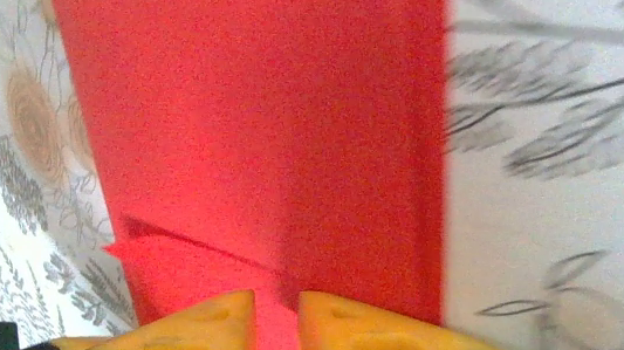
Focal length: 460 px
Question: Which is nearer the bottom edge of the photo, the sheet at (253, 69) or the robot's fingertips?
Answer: the robot's fingertips

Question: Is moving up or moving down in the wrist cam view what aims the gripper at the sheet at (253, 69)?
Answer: up

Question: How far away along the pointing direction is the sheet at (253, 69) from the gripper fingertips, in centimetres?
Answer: 1.1 cm

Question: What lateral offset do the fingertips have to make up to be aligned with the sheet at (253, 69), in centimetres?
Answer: left: 0.6 cm

